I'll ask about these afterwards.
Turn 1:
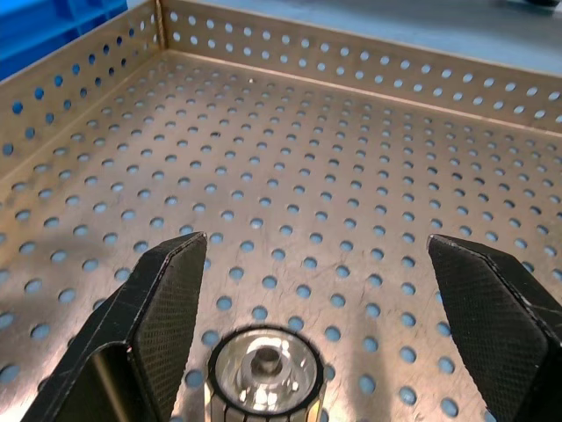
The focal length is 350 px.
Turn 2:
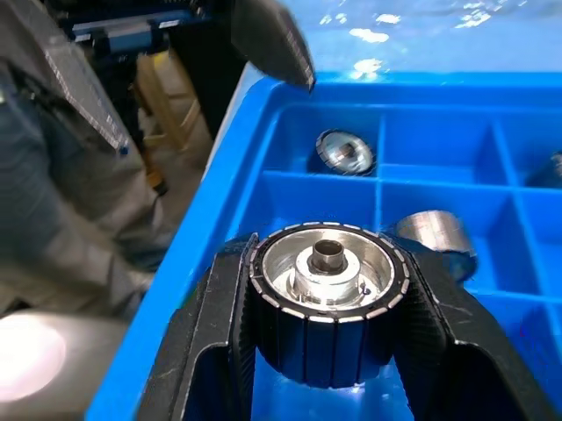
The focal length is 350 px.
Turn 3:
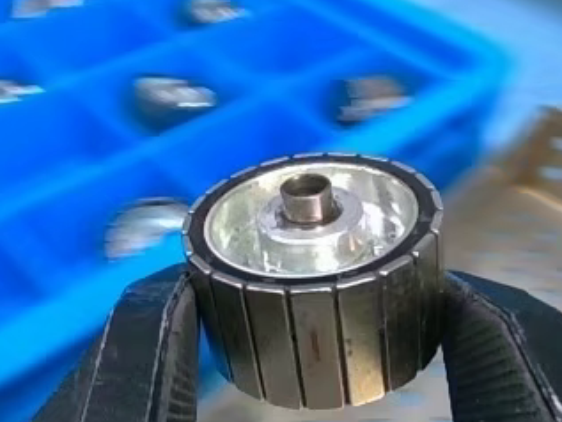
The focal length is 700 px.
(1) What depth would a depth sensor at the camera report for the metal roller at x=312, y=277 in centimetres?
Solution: Approx. 8.5 centimetres
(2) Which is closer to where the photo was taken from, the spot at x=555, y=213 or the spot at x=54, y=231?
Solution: The spot at x=54, y=231
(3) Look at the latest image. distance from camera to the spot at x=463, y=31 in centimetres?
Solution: Approx. 25.8 centimetres
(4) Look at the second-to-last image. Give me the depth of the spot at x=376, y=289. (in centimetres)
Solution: Approx. 7.6 centimetres
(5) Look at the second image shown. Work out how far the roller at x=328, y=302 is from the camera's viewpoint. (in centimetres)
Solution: Approx. 7.2 centimetres
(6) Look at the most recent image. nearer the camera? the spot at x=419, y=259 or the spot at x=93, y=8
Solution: The spot at x=419, y=259
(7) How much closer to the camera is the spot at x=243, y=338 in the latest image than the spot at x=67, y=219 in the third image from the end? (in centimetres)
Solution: 7.3 centimetres
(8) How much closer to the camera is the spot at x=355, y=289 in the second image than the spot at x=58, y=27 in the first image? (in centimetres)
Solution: 13.0 centimetres
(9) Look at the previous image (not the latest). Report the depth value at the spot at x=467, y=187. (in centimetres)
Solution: Approx. 14.8 centimetres
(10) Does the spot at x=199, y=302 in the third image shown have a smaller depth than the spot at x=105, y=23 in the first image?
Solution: Yes
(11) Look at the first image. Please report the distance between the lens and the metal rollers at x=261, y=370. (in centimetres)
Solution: Approx. 10.1 centimetres
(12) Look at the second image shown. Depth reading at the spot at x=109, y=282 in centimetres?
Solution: Approx. 76.0 centimetres
